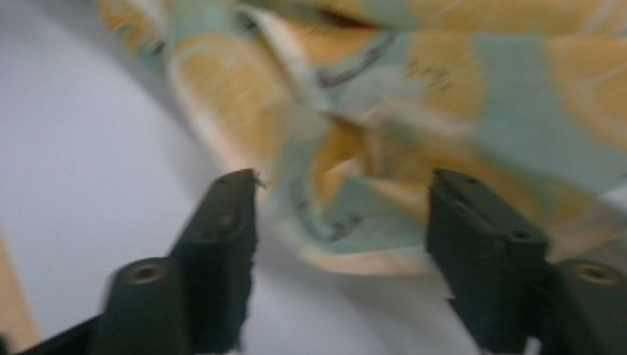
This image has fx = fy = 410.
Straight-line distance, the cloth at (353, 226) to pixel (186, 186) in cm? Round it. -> 9
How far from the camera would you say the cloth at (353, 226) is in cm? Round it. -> 11
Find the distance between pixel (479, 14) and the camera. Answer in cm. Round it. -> 11
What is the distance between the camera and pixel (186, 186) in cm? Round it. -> 17
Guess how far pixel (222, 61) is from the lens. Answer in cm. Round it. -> 15
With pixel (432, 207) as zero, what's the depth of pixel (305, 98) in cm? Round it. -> 3
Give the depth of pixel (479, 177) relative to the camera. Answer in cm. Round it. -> 9
